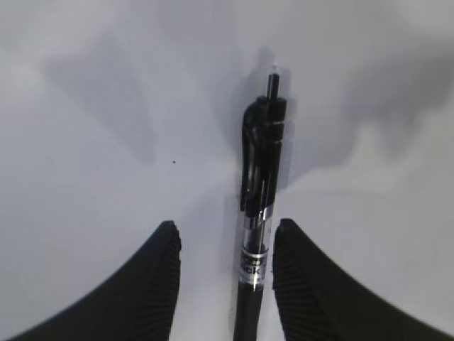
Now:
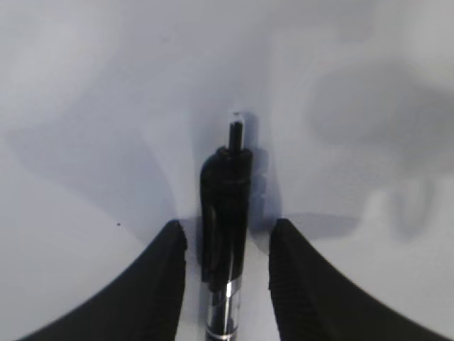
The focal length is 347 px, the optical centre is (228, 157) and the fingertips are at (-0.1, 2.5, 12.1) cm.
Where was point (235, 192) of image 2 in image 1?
[271, 132]
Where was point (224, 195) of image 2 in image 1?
[262, 135]
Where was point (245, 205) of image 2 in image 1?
[279, 145]
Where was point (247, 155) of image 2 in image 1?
[282, 102]
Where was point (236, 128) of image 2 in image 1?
[274, 79]
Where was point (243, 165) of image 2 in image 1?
[279, 110]
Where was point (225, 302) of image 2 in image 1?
[260, 225]
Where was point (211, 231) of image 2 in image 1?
[250, 166]
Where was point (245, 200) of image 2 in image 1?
[278, 141]
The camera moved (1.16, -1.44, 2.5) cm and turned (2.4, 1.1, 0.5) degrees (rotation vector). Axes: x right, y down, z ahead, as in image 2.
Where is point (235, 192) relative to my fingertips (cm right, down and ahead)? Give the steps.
Same point in image 1: (271, 132)
Lens distortion: small
Without the rotation = (271, 132) rotated by (-2.4, -1.1, -0.5) degrees = (264, 146)
Disparity in y = 146 - 192 = -46 px
Pixels from centre = 146 - 157 = -11 px
Depth = (focal length * move down - pixels from centre * move ahead) / disparity = (347 * (-1.44) - (-11) * 2.5) / (-46) = (-499.68 - (-27.5)) / (-46) = -472.18 / (-46) = 10.3 cm
Right of the camera = (x - centre x) * depth / focal length = (235 - 228) * 10.3 / 347 = 0.2 cm
Down from the camera = (y - centre y) * depth / focal length = (192 - 157) * 10.3 / 347 = 1.0 cm
From the fingertips = (right, down, depth) - fingertips = (0.2, 1.0, 10.3) - (-0.1, 2.5, 12.1) = (0.3, -1.5, -1.8) cm
Between the fingers? no
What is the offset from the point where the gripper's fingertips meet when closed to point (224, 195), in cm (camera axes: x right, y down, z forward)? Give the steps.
Same point in image 1: (262, 135)
Lens distortion: small
Without the rotation = (262, 135) rotated by (-2.4, -1.1, -0.5) degrees = (255, 149)
Disparity in y = 149 - 195 = -46 px
Pixels from centre = 149 - 157 = -8 px
Depth = (focal length * move down - pixels from centre * move ahead) / disparity = (347 * (-1.44) - (-8) * 2.5) / (-46) = (-499.68 - (-20)) / (-46) = -479.68 / (-46) = 10.4 cm
Right of the camera = (x - centre x) * depth / focal length = (224 - 228) * 10.4 / 347 = -0.1 cm
Down from the camera = (y - centre y) * depth / focal length = (195 - 157) * 10.4 / 347 = 1.1 cm
From the fingertips = (right, down, depth) - fingertips = (-0.1, 1.1, 10.4) - (-0.1, 2.5, 12.1) = (0.0, -1.4, -1.7) cm
Between the fingers? no
